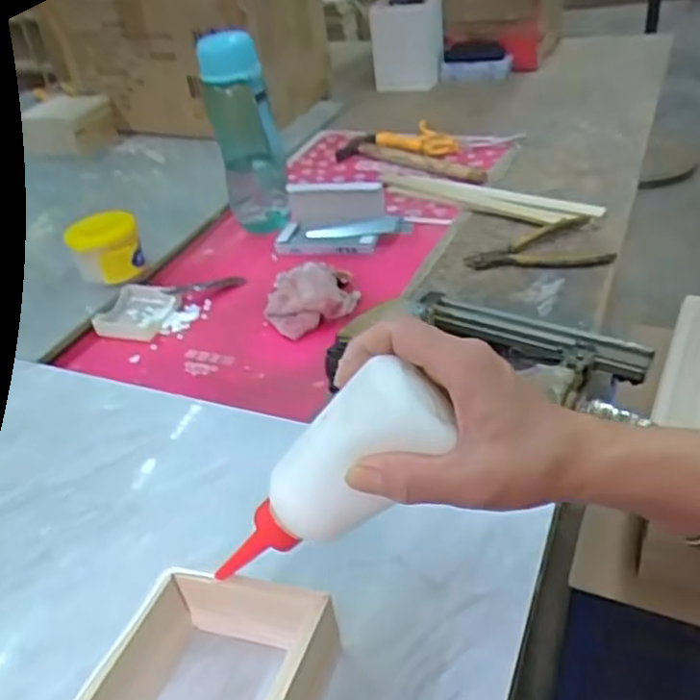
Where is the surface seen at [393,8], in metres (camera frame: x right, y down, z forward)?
(0.081, -0.631, 1.264)

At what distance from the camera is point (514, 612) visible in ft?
1.358

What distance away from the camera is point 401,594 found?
433 mm

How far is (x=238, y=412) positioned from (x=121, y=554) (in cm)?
15.1

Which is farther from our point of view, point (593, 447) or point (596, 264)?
point (596, 264)

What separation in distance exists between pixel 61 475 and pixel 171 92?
795mm

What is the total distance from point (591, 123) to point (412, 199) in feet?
1.156

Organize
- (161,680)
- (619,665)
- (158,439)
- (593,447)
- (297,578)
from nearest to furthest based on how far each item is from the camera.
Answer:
(593,447), (161,680), (297,578), (158,439), (619,665)

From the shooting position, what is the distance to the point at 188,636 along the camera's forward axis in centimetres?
42.4

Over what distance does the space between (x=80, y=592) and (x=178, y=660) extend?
9.2cm

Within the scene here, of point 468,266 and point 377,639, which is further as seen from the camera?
point 468,266

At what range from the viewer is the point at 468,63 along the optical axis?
1277mm

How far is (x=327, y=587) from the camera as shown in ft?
1.448

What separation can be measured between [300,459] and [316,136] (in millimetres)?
916

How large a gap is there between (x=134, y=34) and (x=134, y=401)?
0.733 metres

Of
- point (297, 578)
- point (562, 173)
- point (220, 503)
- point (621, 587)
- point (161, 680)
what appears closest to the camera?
point (161, 680)

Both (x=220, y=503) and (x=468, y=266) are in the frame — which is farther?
(x=468, y=266)

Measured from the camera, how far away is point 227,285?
2.607ft

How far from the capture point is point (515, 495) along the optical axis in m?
0.325

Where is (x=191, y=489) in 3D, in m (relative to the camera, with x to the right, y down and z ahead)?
(-0.121, 0.107, 0.524)

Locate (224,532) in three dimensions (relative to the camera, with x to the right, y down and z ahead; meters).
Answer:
(-0.089, 0.129, 0.484)

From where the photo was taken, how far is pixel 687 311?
2.660 ft

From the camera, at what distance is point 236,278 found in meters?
0.807
